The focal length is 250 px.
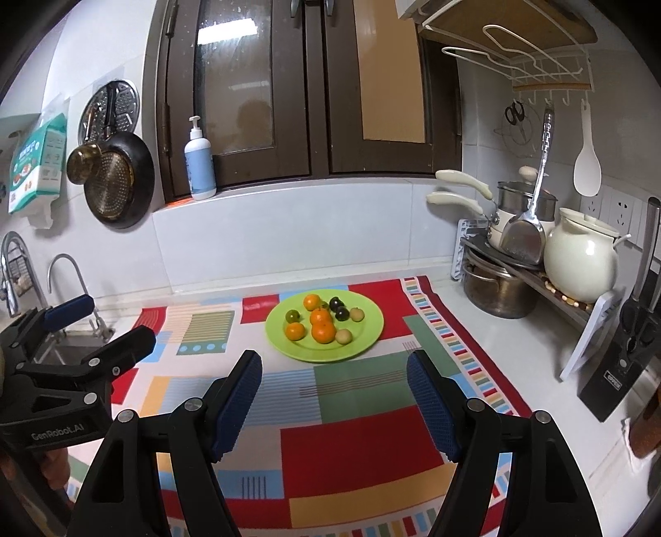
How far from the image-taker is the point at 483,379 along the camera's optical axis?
0.33 meters

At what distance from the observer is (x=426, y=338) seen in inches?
16.72

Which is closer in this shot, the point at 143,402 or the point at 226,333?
the point at 143,402

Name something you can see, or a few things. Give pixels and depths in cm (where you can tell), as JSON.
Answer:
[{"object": "green fruit", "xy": [292, 316], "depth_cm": 46.6}, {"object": "white jar", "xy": [583, 264]}, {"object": "tap", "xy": [80, 277]}, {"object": "knife block", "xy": [620, 364]}, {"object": "colourful patchwork mat", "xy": [355, 430], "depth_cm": 28.0}, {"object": "green plate", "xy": [368, 335], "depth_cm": 42.3}]

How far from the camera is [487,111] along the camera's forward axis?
1.399ft

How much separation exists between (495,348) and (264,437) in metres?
0.40

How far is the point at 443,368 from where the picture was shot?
0.36 m

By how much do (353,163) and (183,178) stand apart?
392 mm

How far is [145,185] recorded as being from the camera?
0.38 meters

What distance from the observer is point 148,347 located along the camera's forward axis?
4.55 inches

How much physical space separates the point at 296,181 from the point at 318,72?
266mm

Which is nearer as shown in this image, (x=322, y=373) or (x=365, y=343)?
(x=322, y=373)

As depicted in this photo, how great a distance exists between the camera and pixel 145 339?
113mm

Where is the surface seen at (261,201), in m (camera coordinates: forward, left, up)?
(0.476, 0.144, 0.166)

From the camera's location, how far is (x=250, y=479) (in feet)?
0.71

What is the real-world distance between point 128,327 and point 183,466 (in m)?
0.63

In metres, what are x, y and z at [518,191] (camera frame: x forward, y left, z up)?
(0.373, -0.356, 0.180)

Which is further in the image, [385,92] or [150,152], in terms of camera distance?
[385,92]
